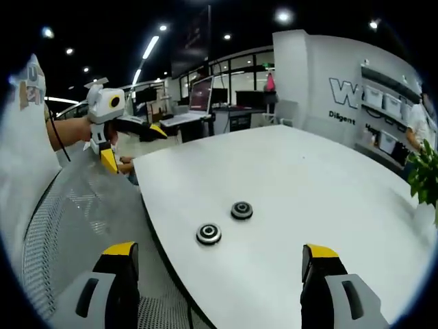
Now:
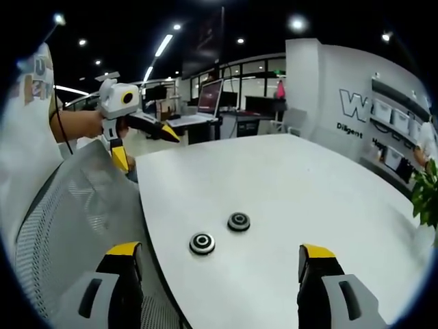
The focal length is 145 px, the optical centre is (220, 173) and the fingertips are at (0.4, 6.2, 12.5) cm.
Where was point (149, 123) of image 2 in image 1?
[137, 124]
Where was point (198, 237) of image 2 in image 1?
[204, 228]
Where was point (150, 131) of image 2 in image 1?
[138, 131]
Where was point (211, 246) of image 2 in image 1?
[217, 235]
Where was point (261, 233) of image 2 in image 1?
[264, 220]
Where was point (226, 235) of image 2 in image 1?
[231, 224]
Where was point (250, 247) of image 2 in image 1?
[255, 235]
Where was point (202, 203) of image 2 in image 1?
[203, 196]
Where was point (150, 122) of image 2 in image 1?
[138, 123]
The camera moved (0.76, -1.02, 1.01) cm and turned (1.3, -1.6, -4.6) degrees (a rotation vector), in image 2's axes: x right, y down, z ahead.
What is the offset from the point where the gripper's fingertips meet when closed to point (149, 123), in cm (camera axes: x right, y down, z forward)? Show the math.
In image 1: (137, 124)
Lens distortion: too large to triangulate
Estimated depth ~ 25.0 cm
Right of the camera ~ -14.2 cm
Down from the camera ~ -10.0 cm
From the fingertips = (right, down, depth) - fingertips = (-14.2, -10.0, 25.0) - (0.4, 6.2, 12.5) = (-14.6, -16.2, 12.5) cm
Would the fingertips close on that exact spot? no
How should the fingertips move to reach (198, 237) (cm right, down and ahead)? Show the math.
In image 1: (204, 228)
Lens distortion: small
With the camera's turn undone = (204, 228) rotated by (-1.3, 1.6, 4.6) degrees = (203, 230)
Shift in y = 230 - 237 = -7 px, too small to triangulate
Estimated depth ~ 22.7 cm
Right of the camera ~ -3.9 cm
Down from the camera ~ 10.9 cm
From the fingertips = (right, down, depth) - fingertips = (-3.9, 10.9, 22.7) - (0.4, 6.2, 12.5) = (-4.3, 4.7, 10.2) cm
Would the fingertips close on that exact spot? no
